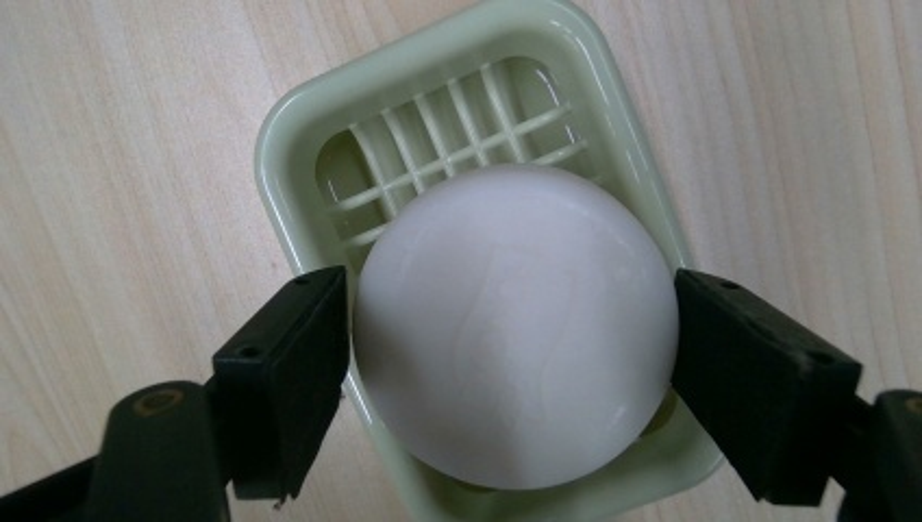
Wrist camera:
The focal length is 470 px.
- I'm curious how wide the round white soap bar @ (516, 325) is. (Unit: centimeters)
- 5.3 centimeters, roughly.
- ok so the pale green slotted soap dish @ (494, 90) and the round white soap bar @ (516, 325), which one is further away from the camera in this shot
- Looks like the pale green slotted soap dish.
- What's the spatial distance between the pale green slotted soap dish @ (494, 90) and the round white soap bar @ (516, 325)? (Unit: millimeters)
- Somewhere around 71 millimeters.
